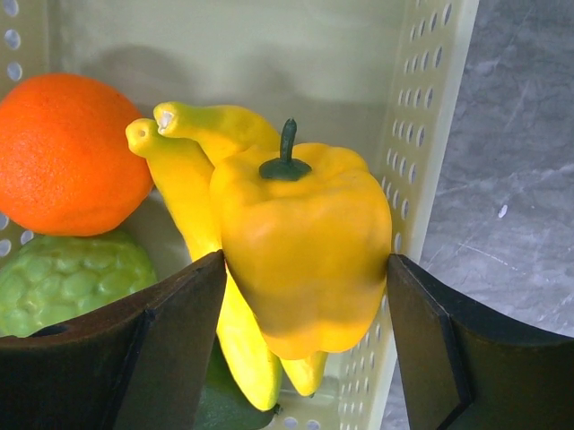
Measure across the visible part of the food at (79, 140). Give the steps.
Physical size ≈ 7.2 cm
Edge pixels: (16, 222), (118, 92)
Size in the image = sqrt((118 - 16)^2 + (222 - 92)^2) = 165 px
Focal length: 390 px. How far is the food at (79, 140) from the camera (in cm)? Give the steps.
Depth = focal length * physical size / size in the image = 390 * 7.2 / 165 = 17.0 cm
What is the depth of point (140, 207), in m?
0.233
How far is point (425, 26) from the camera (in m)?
0.168
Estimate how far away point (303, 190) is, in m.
0.134
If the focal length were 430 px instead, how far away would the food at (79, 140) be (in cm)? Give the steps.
Depth = focal length * physical size / size in the image = 430 * 7.2 / 165 = 18.8 cm
